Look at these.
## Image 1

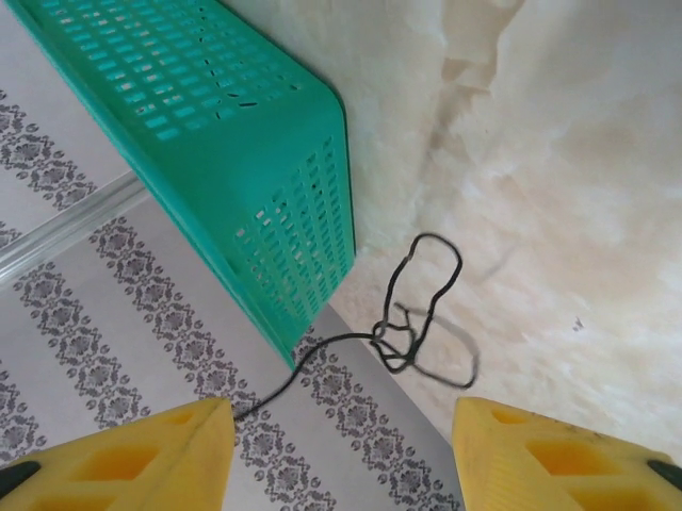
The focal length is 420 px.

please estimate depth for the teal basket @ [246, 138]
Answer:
18.7 cm
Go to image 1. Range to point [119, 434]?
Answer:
7.4 cm
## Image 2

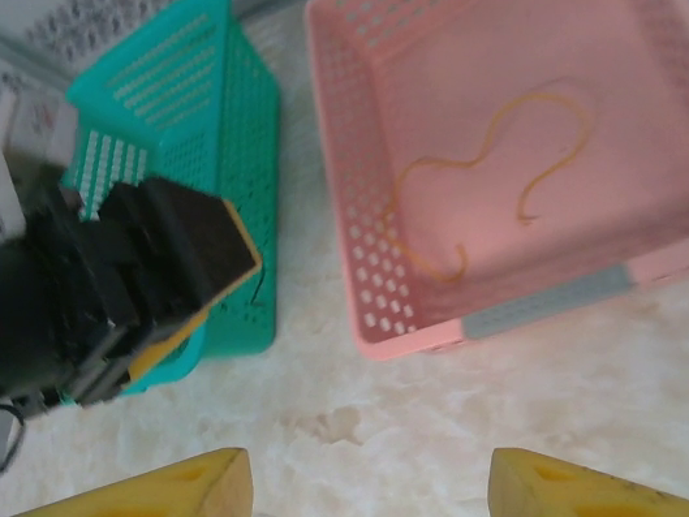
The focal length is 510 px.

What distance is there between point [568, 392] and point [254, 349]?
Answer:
23.9 cm
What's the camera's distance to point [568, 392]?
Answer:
28.8 cm
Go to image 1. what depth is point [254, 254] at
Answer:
20.8 cm
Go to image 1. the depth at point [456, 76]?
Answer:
14.9 cm
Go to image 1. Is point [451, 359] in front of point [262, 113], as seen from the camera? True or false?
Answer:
false
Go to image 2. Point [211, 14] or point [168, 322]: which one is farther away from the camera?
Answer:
point [211, 14]
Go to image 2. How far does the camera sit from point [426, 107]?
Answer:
40.8 cm
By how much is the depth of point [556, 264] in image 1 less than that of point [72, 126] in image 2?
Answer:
6.6 cm
